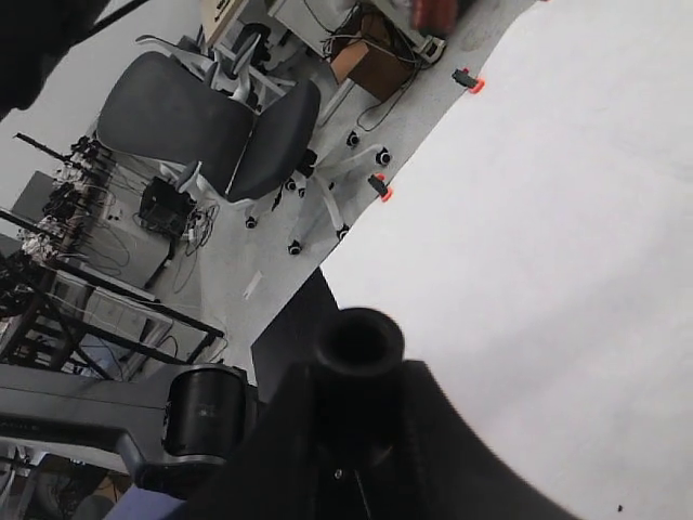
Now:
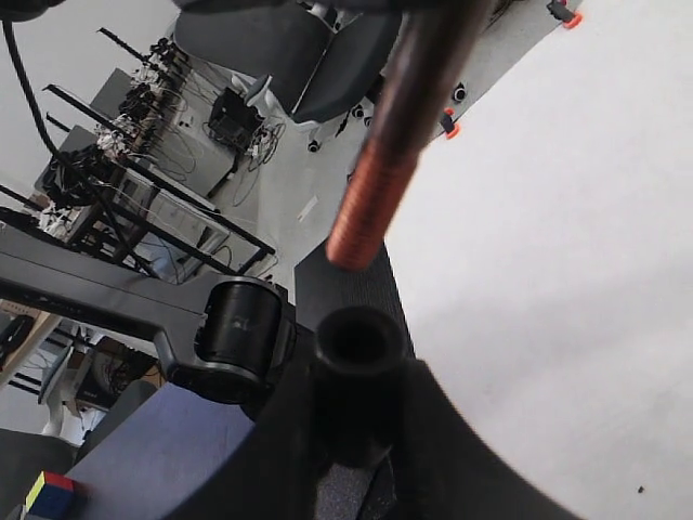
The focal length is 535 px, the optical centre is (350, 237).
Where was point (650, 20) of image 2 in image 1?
[543, 77]
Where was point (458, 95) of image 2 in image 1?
[384, 159]
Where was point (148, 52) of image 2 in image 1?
[69, 152]
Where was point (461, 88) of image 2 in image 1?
[386, 152]
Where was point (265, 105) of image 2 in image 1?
[197, 189]
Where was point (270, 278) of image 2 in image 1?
[222, 362]
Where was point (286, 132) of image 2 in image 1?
[221, 213]
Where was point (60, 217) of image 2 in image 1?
out of view
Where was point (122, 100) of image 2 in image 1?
[46, 202]
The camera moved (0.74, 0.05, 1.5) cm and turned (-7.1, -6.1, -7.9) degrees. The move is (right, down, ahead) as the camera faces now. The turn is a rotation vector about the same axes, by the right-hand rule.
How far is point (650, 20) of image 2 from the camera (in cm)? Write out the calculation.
Same point in image 1: (543, 77)
Lens distortion: small
Without the rotation = (543, 77) rotated by (7.1, 6.1, 7.9) degrees = (648, 27)
Disparity in y = 27 - 20 = 7 px, too small to triangulate
Depth ≈ 48.3 cm
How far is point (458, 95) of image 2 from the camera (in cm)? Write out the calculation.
Same point in image 1: (384, 159)
Lens distortion: small
Without the rotation = (384, 159) rotated by (7.1, 6.1, 7.9) degrees = (459, 98)
Disparity in y = 98 - 95 = 3 px, too small to triangulate
Depth ≈ 223.1 cm
